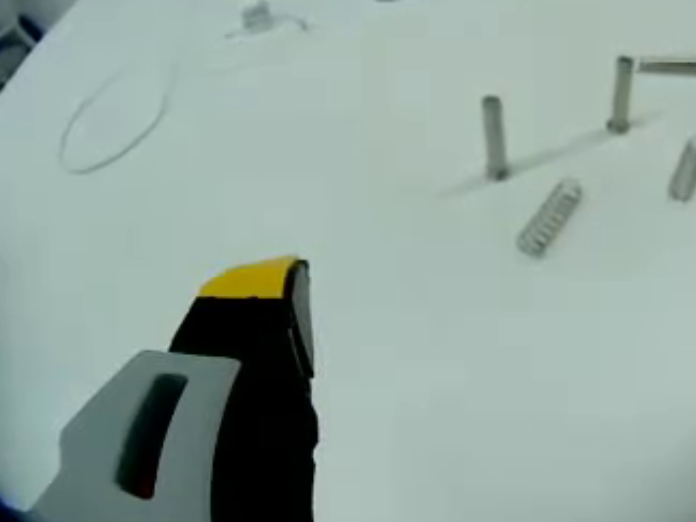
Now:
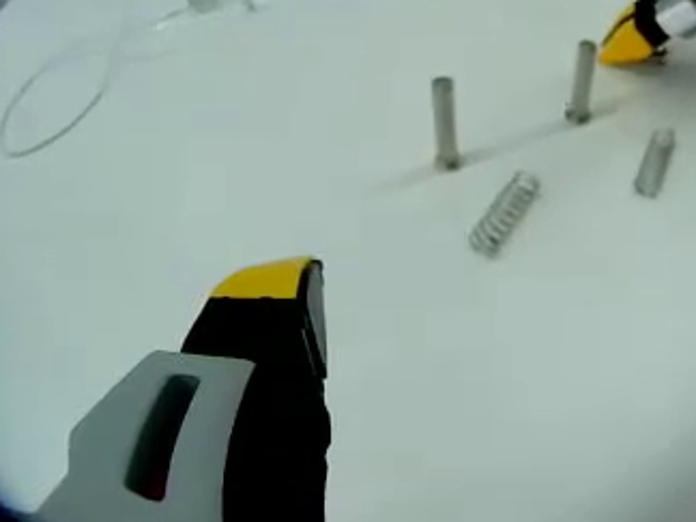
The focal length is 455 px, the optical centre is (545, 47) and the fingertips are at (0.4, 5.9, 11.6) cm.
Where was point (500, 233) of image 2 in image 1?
[545, 237]
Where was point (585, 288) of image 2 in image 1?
[622, 287]
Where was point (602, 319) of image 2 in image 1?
[637, 315]
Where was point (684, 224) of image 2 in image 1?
out of view
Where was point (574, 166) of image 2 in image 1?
[615, 173]
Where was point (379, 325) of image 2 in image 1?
[430, 324]
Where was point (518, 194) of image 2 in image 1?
[563, 201]
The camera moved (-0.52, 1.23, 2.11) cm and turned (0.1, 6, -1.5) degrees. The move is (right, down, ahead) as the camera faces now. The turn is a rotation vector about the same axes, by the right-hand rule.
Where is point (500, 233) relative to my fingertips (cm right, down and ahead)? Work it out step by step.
Same point in image 1: (545, 237)
Lens distortion: small
Corrected for the turn = (545, 237) rotated by (-0.1, -6, 1.5) degrees = (492, 238)
Disparity in x = 492 - 500 = -8 px, too small to triangulate
Depth by eye ≈ 21.4 cm
Right of the camera ≈ -2.3 cm
Down from the camera ≈ 9.3 cm
Offset = (right, down, depth) - fingertips = (-2.3, 9.3, 21.4) - (0.4, 5.9, 11.6) = (-2.7, 3.4, 9.8) cm
Is that point where the fingertips would close? no
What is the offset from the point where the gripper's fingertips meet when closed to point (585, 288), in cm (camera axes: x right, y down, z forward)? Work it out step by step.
Same point in image 1: (622, 287)
Lens distortion: too large to triangulate
Depth by eye ≈ 19.5 cm
Right of the camera ≈ 1.9 cm
Down from the camera ≈ 11.5 cm
Offset = (right, down, depth) - fingertips = (1.9, 11.5, 19.5) - (0.4, 5.9, 11.6) = (1.5, 5.6, 7.9) cm
Is that point where the fingertips would close? no
